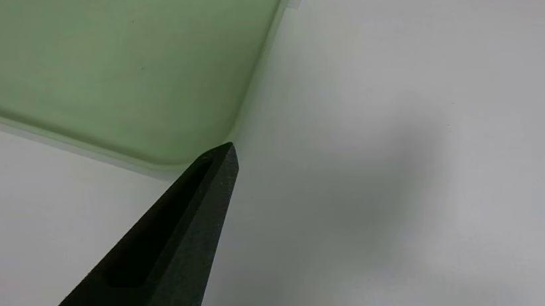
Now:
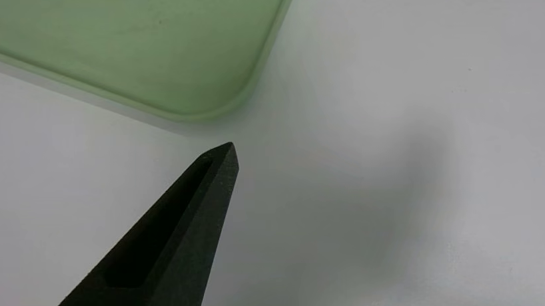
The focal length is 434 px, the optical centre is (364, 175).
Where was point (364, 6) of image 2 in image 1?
[346, 43]
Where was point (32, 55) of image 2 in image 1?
[17, 108]
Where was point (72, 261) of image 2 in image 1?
out of view
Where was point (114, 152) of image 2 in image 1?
[102, 202]
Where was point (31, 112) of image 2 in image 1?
[19, 165]
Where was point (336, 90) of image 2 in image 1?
[320, 130]
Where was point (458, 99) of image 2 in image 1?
[442, 134]
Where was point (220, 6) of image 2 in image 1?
[202, 50]
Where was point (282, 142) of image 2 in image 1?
[268, 185]
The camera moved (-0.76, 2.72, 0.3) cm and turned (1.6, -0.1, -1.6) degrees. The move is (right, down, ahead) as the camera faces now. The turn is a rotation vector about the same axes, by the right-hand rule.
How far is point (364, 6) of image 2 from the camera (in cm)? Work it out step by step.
Same point in image 1: (346, 43)
Lens distortion: small
Corrected for the turn = (346, 43) rotated by (-1.6, 0.1, 1.6) degrees = (350, 56)
Shift in y = 56 - 6 = 50 px
Pixels from centre = 56 - 175 = -119 px
Depth = (focal length × move down - pixels from centre × move ahead) / shift = (434 × 2.72 - (-119) × 0.3) / 50 = (1180.48 - (-35.7)) / 50 = 1216.18 / 50 = 24.3 cm
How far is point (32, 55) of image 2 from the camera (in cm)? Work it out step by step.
Same point in image 1: (17, 108)
Lens distortion: small
Corrected for the turn = (17, 108) rotated by (-1.6, 0.1, 1.6) degrees = (22, 111)
Shift in y = 111 - 55 = 56 px
Pixels from centre = 111 - 175 = -64 px
Depth = (focal length × move down - pixels from centre × move ahead) / shift = (434 × 2.72 - (-64) × 0.3) / 56 = (1180.48 - (-19.2)) / 56 = 1199.68 / 56 = 21.4 cm
